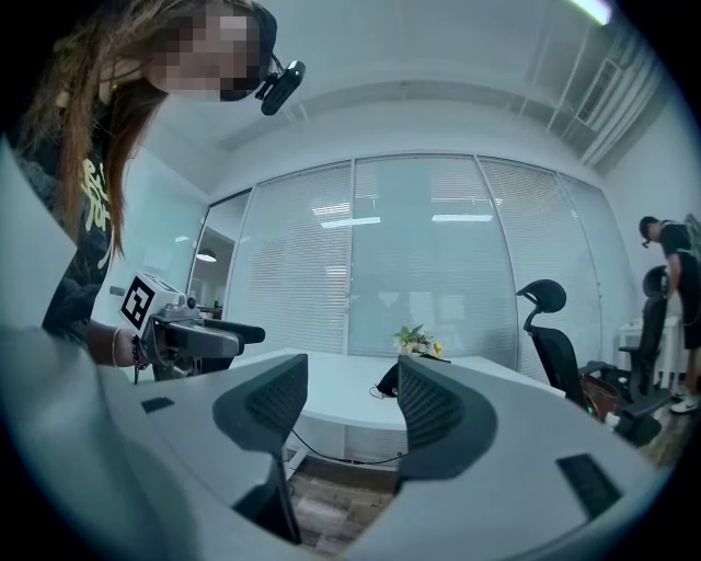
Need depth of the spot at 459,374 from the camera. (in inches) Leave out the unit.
2.3
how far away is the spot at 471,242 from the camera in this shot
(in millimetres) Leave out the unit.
945
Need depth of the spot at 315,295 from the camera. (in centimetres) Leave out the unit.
109.1
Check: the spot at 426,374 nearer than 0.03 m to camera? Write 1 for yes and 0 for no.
0
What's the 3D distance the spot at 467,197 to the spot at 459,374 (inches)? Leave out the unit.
56.0
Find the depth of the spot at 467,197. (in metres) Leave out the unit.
1.023
